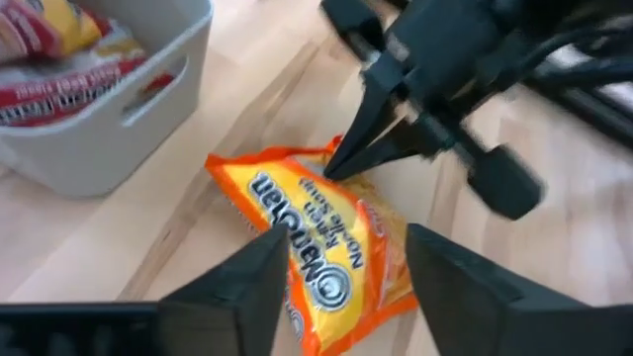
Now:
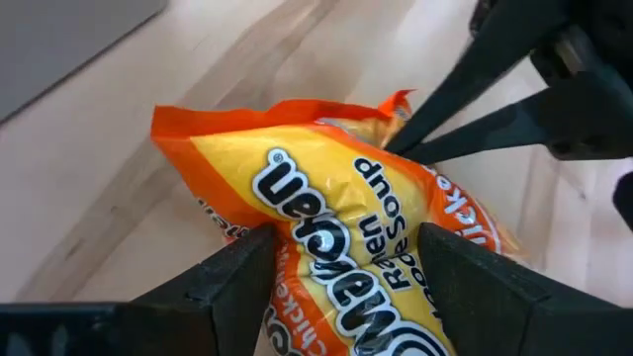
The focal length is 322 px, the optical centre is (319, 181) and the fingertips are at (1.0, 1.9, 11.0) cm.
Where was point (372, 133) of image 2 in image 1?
[321, 161]
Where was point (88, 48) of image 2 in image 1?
[166, 132]
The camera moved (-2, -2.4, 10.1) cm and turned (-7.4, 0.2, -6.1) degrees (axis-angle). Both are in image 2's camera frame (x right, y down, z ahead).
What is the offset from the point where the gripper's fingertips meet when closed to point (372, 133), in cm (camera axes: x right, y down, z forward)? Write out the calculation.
Match in image 1: (321, 161)
Lens distortion: small
Without the rotation = (321, 161) rotated by (7.4, -0.2, 6.1) degrees = (324, 119)
Disparity in x = 324 - 372 = -48 px
Pixels from centre = 324 - 319 = 5 px
Depth = (focal length * move right - pixels from centre * move ahead) / disparity = (322 * (-2) - 5 * 10.1) / (-48) = (-644 - 50.5) / (-48) = -694.5 / (-48) = 14.5 cm
Right of the camera = (x - centre x) * depth / focal length = (372 - 319) * 14.5 / 322 = 2.4 cm
Down from the camera = (y - centre y) * depth / focal length = (133 - 181) * 14.5 / 322 = -2.2 cm
From the fingertips = (right, down, depth) - fingertips = (2.4, -2.2, 14.5) - (1.0, 1.9, 11.0) = (1.4, -4.1, 3.5) cm
Would closing now pinch that exact spot? no
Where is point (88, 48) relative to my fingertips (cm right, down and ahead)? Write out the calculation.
Match in image 1: (166, 132)
Lens distortion: small
Without the rotation = (166, 132) rotated by (7.4, -0.2, 6.1) degrees = (168, 71)
Disparity in x = 168 - 88 = 80 px
Pixels from centre = 168 - 319 = -151 px
Depth = (focal length * move right - pixels from centre * move ahead) / disparity = (322 * (-2) - (-151) * 10.1) / 80 = (-644 - (-1525.1)) / 80 = 881.1 / 80 = 11.0 cm
Right of the camera = (x - centre x) * depth / focal length = (88 - 319) * 11.0 / 322 = -7.9 cm
Down from the camera = (y - centre y) * depth / focal length = (48 - 181) * 11.0 / 322 = -4.5 cm
From the fingertips = (right, down, depth) - fingertips = (-7.9, -4.5, 11.0) - (1.0, 1.9, 11.0) = (-8.9, -6.4, 0.0) cm
Would closing now pinch that exact spot? no
